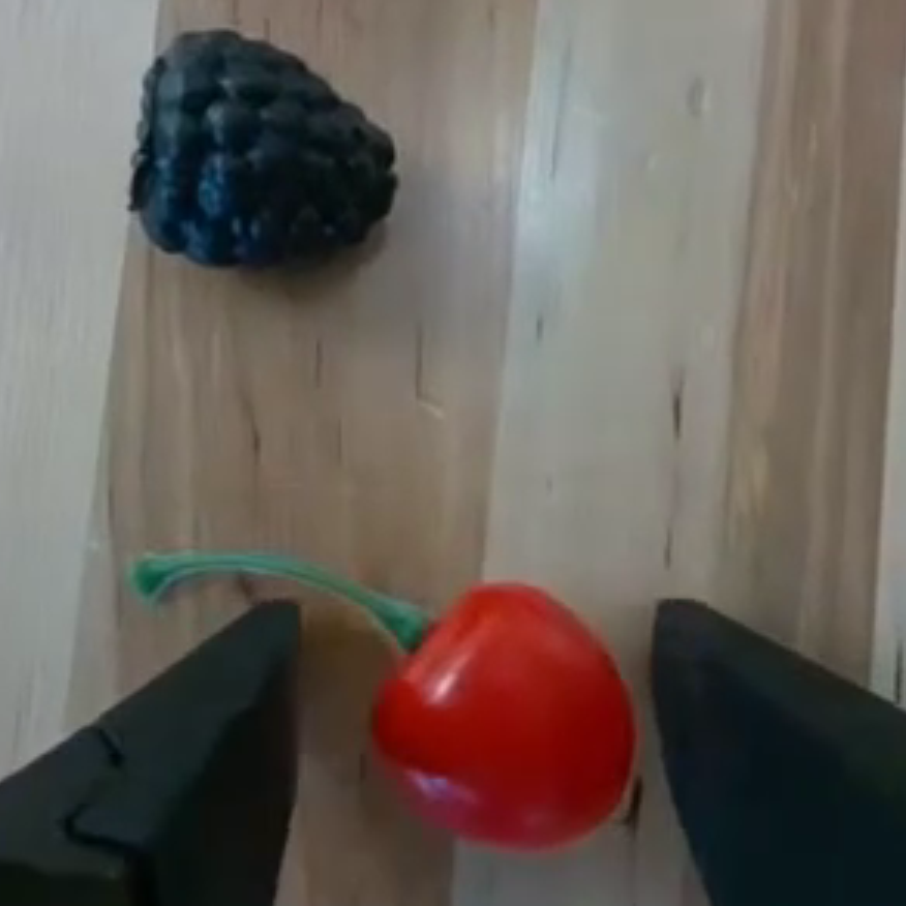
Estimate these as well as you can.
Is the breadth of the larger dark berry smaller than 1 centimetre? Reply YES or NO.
NO.
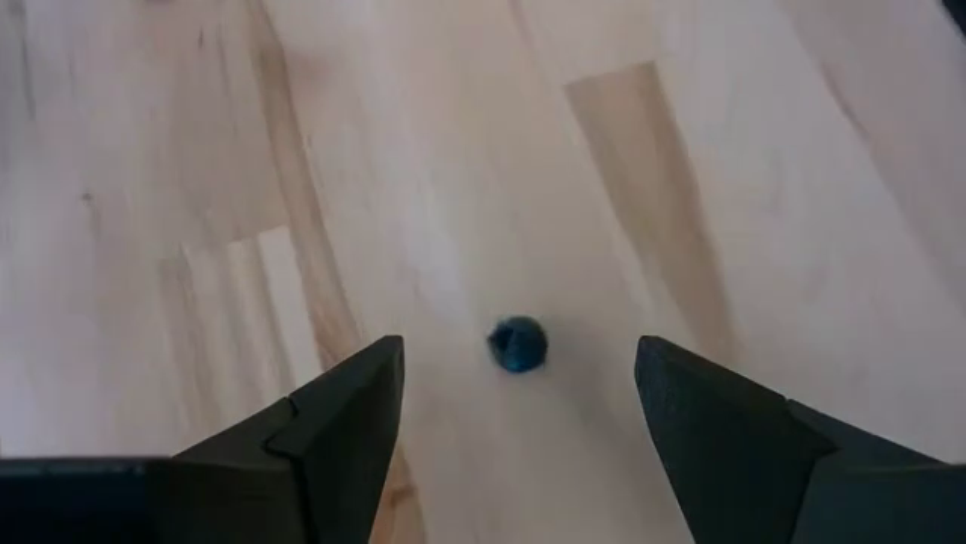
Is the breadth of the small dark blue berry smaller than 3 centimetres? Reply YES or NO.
YES.
